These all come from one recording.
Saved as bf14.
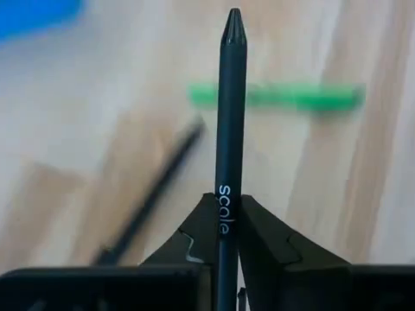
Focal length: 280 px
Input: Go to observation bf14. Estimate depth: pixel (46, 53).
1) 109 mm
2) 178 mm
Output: 2
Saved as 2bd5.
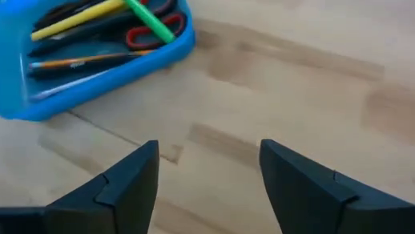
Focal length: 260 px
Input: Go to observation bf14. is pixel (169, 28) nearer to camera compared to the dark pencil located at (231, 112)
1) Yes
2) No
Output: 2
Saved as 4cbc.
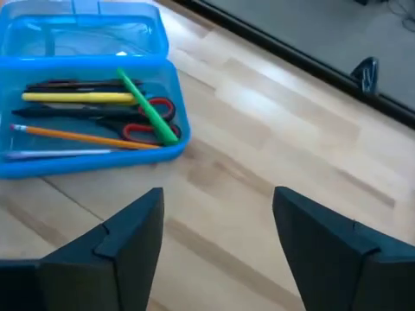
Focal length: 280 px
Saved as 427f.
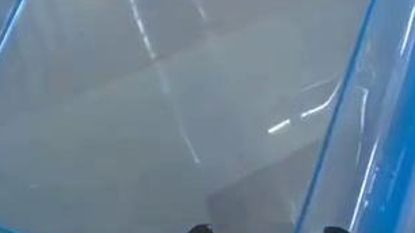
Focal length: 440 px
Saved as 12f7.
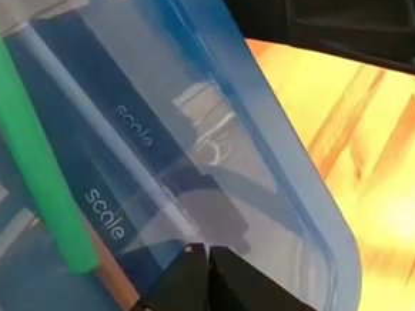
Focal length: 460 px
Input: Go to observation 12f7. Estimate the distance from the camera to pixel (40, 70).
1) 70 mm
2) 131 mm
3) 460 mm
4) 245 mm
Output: 2
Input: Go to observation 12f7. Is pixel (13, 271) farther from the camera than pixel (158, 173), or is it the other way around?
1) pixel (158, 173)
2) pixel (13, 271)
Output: 1
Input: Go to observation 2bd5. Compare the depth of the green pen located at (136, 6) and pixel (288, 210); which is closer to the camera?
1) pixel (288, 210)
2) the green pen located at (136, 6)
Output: 1
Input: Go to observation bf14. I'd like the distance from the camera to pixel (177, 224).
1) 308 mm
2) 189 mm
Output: 2
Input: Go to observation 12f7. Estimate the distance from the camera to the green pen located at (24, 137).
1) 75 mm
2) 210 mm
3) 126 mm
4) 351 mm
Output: 3
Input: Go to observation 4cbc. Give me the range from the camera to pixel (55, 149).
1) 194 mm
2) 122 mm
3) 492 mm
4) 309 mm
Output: 4
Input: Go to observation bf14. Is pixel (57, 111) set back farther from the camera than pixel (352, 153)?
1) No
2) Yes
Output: 1
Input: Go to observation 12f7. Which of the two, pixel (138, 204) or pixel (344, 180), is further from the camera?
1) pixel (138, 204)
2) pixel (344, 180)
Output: 2
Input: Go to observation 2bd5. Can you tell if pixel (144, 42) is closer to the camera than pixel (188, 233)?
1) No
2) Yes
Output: 1
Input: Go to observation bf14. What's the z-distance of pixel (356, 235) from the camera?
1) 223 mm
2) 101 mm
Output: 1
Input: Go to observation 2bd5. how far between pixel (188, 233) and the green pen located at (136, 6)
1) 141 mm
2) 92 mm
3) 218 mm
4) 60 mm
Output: 3
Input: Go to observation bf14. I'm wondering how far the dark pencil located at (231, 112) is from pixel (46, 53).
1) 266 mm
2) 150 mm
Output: 2
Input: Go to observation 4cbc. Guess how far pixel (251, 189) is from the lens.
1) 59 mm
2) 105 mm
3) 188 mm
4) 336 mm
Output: 4
